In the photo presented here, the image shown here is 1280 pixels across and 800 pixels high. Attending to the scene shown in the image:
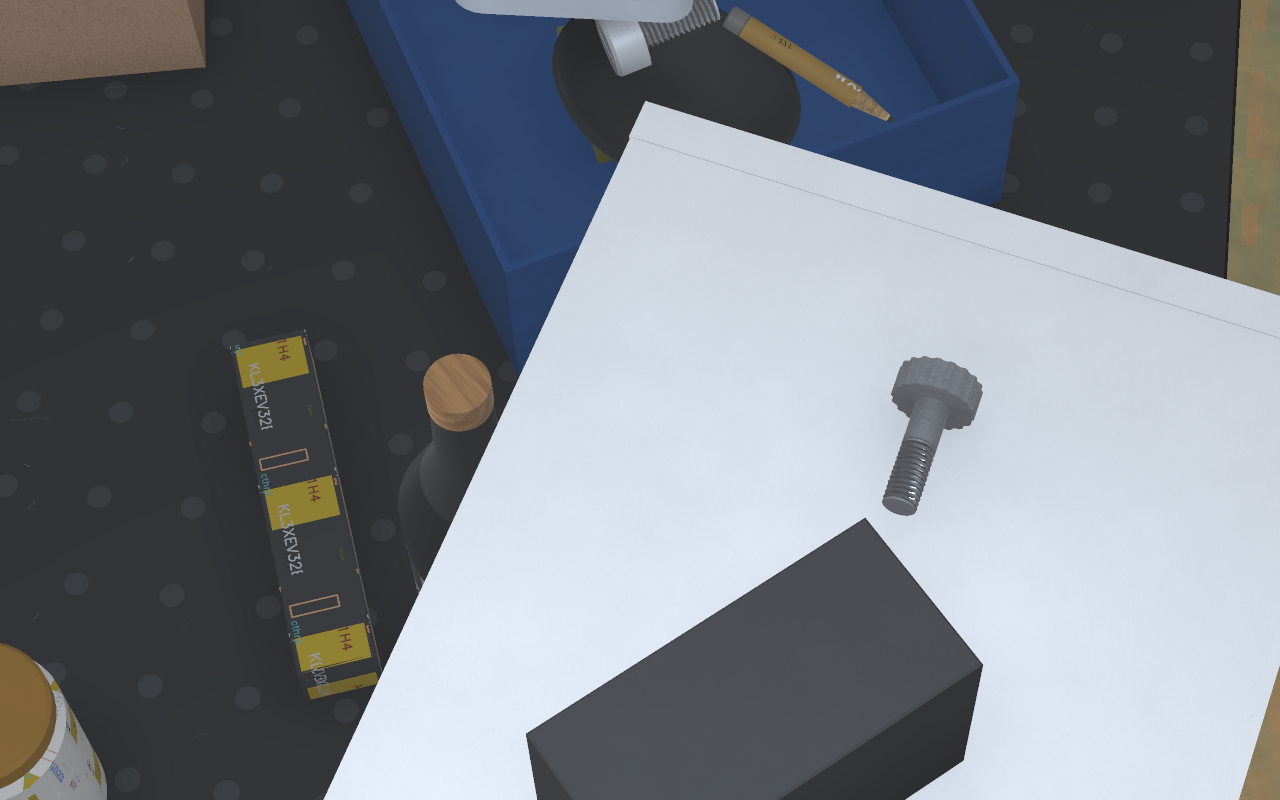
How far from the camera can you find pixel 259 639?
150.4 centimetres

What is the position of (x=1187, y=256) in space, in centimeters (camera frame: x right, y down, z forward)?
(31.3, -8.2, 160.0)

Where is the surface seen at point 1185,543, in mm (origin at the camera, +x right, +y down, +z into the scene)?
(179, 47, 920)

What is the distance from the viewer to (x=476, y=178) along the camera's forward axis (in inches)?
64.39

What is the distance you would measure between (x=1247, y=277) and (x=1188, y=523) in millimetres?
1568

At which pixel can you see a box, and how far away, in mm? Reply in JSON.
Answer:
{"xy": [306, 516], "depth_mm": 1496}

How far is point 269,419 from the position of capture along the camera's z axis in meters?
1.52

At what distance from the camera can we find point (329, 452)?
1.51 meters

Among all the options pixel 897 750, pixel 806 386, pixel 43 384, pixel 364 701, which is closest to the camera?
pixel 897 750

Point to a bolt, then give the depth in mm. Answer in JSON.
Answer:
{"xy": [639, 35], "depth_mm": 1573}

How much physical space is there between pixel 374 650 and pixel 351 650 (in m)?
0.01

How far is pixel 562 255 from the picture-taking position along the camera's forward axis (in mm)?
1477

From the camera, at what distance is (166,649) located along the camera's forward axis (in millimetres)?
1503

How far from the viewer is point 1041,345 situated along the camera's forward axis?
95.7 centimetres

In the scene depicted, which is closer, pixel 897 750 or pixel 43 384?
pixel 897 750

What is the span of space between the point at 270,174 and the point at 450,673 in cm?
78.6

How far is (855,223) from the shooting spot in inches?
38.67
